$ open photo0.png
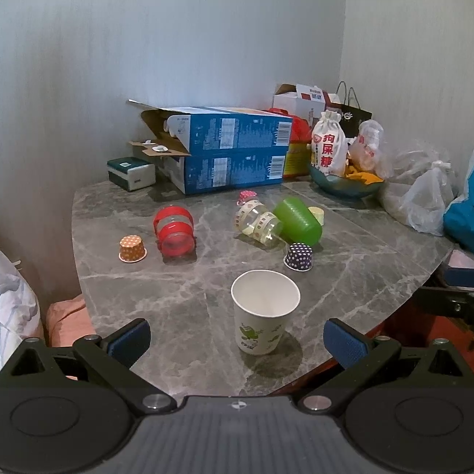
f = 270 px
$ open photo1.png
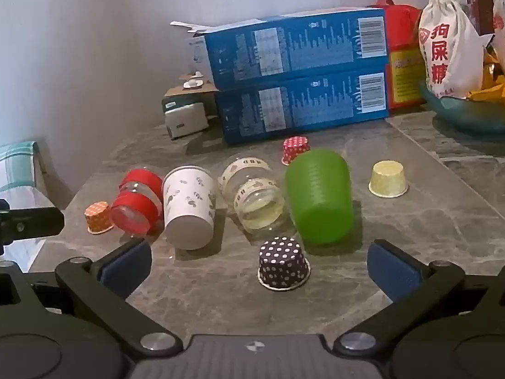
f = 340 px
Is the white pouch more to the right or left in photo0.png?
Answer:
right
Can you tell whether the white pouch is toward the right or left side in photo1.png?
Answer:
right
